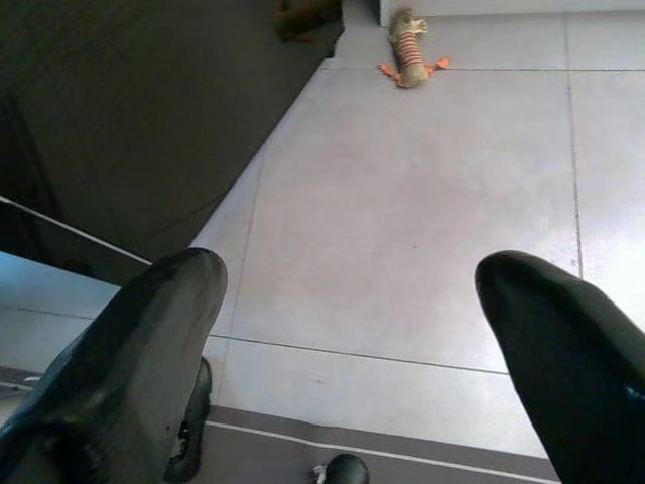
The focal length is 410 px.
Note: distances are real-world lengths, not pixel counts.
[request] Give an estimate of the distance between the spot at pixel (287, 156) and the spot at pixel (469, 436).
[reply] Looks like 21.7 in.
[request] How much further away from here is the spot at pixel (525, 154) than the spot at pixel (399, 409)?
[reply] The gap is 4.5 in.
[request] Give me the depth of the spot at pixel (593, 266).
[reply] I'd estimate 24.9 in.
